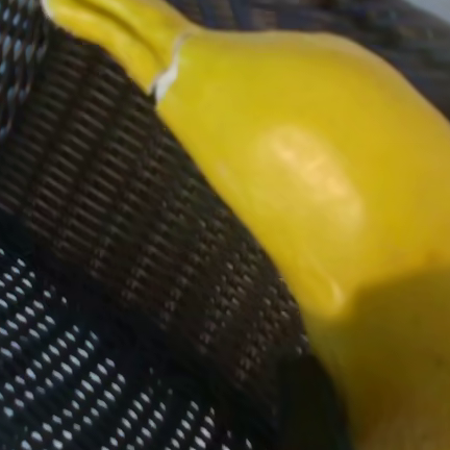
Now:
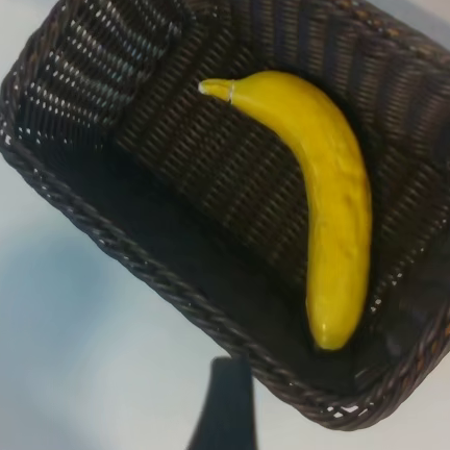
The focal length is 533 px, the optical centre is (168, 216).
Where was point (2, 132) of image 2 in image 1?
out of view
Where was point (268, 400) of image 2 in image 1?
out of view
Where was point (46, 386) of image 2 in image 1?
out of view
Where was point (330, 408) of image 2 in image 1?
out of view
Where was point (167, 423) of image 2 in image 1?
out of view
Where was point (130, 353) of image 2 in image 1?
out of view
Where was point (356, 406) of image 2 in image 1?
out of view
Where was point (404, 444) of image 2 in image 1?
out of view
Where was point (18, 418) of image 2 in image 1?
out of view
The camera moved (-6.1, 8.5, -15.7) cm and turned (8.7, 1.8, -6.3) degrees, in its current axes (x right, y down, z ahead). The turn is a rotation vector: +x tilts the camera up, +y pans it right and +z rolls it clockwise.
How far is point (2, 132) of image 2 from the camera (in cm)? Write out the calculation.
Same point in image 1: out of view, so can't triangulate
Depth ≈ 35.3 cm
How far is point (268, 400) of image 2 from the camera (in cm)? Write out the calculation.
Same point in image 1: out of view, so can't triangulate
Depth ≈ 39.8 cm
